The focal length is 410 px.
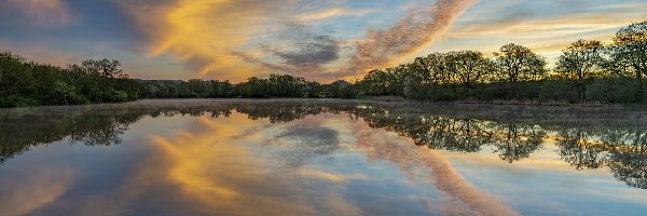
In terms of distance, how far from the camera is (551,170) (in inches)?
448

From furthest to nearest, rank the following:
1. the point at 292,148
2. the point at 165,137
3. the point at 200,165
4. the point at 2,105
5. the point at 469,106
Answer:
the point at 469,106, the point at 2,105, the point at 165,137, the point at 292,148, the point at 200,165

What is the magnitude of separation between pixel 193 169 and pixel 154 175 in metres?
1.13

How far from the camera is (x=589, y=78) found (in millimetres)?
66938

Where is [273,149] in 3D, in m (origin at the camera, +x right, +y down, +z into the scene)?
(-1.89, 1.57, 15.32)

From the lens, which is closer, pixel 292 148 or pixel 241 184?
pixel 241 184

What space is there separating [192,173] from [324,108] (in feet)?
152

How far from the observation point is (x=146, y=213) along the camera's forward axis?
7109mm

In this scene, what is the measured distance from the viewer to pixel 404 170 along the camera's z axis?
11.2 meters

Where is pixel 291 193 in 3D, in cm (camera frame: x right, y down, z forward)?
(-67, 180, 854)

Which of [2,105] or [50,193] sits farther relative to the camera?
[2,105]

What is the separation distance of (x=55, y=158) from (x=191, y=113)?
28087 millimetres

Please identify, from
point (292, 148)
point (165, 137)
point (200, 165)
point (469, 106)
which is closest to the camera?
point (200, 165)

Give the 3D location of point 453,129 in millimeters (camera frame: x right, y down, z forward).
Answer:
(7490, 1212, 23391)

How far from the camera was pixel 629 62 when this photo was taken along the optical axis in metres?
55.5

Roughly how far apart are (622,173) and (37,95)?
2754 inches

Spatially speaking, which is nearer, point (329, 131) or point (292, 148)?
point (292, 148)

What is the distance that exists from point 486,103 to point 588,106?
2000 cm

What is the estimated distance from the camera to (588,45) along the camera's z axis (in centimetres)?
6638

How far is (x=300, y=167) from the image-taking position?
11508 mm

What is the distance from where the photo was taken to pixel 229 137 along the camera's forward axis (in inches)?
757

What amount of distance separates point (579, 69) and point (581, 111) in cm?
2975

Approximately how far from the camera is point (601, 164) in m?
12.2
